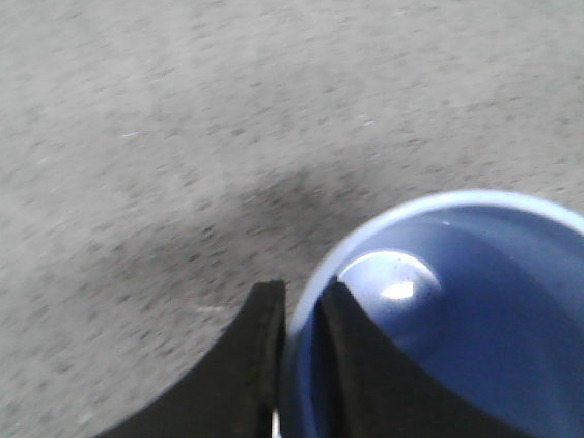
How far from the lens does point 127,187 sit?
23.1 centimetres

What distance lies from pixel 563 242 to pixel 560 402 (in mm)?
44

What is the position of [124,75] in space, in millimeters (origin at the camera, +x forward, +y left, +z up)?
(239, 78, 68)

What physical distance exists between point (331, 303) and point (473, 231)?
6.8cm

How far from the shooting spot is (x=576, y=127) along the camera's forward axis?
252 mm

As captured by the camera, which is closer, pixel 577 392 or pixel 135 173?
pixel 577 392

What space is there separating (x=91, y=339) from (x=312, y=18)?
18.1cm

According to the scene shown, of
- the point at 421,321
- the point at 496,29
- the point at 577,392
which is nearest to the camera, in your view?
the point at 577,392

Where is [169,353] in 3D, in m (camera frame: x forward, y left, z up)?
(0.221, 0.052, -0.057)

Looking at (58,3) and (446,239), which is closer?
(446,239)

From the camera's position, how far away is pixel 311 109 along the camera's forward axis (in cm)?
24.3

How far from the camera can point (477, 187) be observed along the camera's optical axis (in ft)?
0.797

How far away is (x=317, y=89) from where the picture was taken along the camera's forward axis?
0.245 m

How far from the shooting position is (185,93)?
240 mm

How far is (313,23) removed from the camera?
0.250 meters

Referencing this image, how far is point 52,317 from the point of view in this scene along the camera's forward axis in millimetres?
220

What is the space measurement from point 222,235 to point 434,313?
98 millimetres

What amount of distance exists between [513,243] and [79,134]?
0.188m

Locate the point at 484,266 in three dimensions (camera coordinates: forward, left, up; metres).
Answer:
(0.160, -0.060, -0.015)

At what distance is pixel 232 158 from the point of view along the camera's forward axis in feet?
0.776

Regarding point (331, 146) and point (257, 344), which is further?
point (331, 146)

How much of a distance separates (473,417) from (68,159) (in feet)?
0.691

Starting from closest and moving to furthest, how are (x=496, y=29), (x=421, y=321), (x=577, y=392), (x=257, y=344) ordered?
(x=257, y=344)
(x=577, y=392)
(x=421, y=321)
(x=496, y=29)
